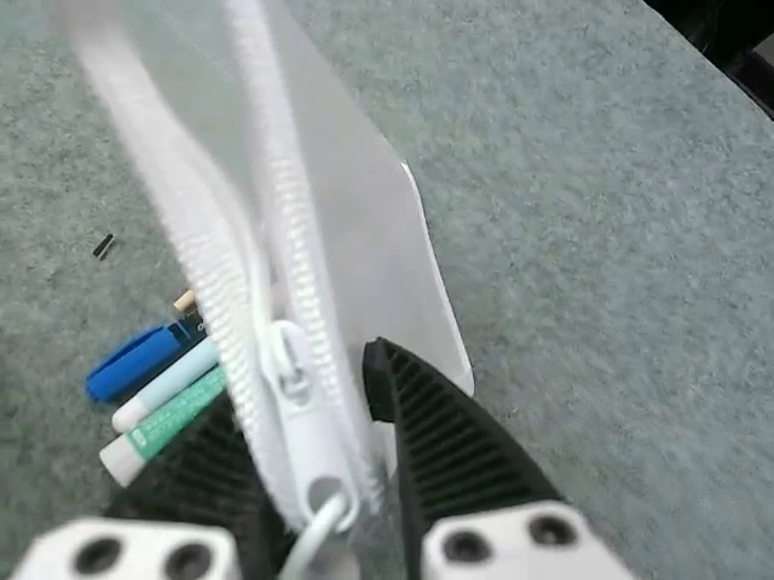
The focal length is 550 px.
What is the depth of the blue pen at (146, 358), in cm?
24.1
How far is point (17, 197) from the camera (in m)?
0.25
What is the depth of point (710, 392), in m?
0.31
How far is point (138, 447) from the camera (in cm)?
21.5
